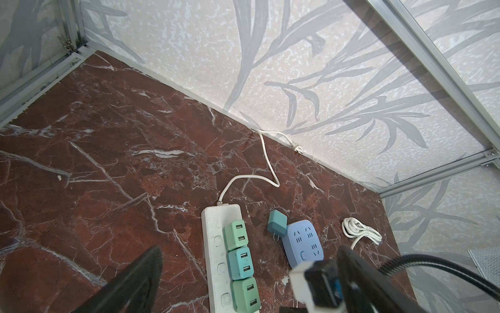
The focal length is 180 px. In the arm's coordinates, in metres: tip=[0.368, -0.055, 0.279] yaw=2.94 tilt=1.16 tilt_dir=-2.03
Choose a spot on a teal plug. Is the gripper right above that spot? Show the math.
Teal plug: pixel (276, 223)
Spot straight below the gripper: (162, 281)
Error right in the image ≈ 0.222 m
Error up in the image ≈ 0.108 m
Image right, in the arm's axes = (cos(yaw), sin(yaw)) = (cos(2.94), sin(2.94)) = (-0.980, 0.200)
Image up, in the arm's axes = (-sin(yaw), cos(yaw)) = (-0.200, -0.980)
Move = error right * image right + error up * image up = 0.222 * (-0.980, 0.200) + 0.108 * (-0.200, -0.980) = (-0.239, -0.061) m
Goal = tip + move = (0.368, -0.055) + (-0.239, -0.061) = (0.129, -0.116) m
Distance to move = sqrt((-0.239)^2 + (-0.061)^2) = 0.247 m
Lined up (within 0.02 m)? 0.247 >= 0.02, so no
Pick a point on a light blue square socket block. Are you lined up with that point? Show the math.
Light blue square socket block: pixel (301, 240)
Spot straight below the gripper: (162, 281)
Error right in the image ≈ 0.288 m
Error up in the image ≈ 0.078 m
Image right, in the arm's axes = (cos(yaw), sin(yaw)) = (cos(2.94), sin(2.94)) = (-0.980, 0.200)
Image up, in the arm's axes = (-sin(yaw), cos(yaw)) = (-0.200, -0.980)
Move = error right * image right + error up * image up = 0.288 * (-0.980, 0.200) + 0.078 * (-0.200, -0.980) = (-0.298, -0.019) m
Goal = tip + move = (0.368, -0.055) + (-0.298, -0.019) = (0.070, -0.074) m
Distance to move = sqrt((-0.298)^2 + (-0.019)^2) = 0.299 m
Lined up (within 0.02 m)? 0.299 >= 0.02, so no
